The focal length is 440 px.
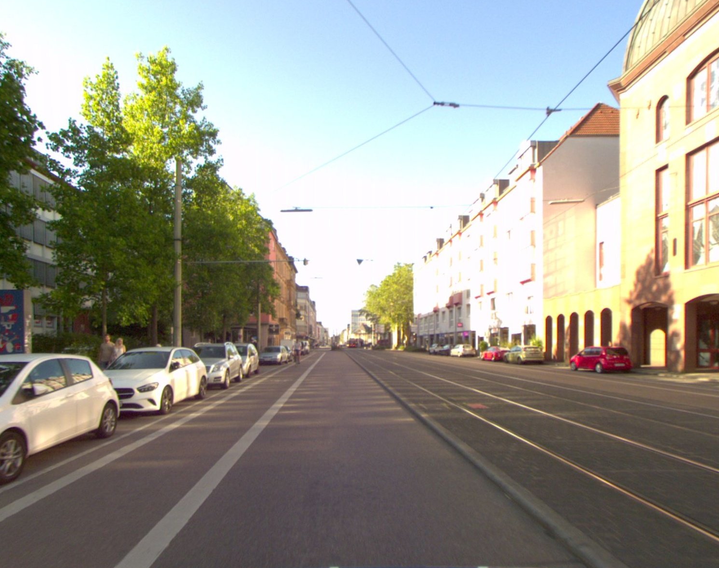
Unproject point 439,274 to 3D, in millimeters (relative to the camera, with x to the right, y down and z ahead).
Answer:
(12386, -1084, 71175)

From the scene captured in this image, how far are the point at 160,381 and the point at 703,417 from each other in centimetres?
1510

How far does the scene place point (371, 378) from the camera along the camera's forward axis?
27.2 metres

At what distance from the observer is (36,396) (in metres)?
5.65

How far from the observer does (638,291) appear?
2483 cm

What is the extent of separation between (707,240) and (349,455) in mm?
20980

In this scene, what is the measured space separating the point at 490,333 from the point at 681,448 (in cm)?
4009

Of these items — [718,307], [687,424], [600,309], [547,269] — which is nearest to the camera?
[687,424]

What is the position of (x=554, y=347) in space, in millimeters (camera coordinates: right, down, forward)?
(14797, 5004, 34172)

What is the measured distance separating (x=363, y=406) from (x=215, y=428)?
7.16 meters

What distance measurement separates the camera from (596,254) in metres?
36.8

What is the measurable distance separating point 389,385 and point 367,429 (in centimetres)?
1247

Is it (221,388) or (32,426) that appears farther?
(221,388)

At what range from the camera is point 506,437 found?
932cm

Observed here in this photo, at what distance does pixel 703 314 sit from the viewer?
2239cm

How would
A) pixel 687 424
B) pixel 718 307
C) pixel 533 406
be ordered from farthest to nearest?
pixel 718 307
pixel 533 406
pixel 687 424

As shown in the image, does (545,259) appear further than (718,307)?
Yes

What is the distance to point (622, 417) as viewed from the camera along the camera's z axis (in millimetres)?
12065

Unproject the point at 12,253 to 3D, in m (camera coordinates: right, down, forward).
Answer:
(-11.90, -1.04, 14.72)

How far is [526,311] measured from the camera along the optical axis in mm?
39248

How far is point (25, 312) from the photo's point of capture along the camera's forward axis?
1226cm

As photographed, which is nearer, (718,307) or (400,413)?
(400,413)

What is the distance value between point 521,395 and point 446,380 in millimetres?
8060
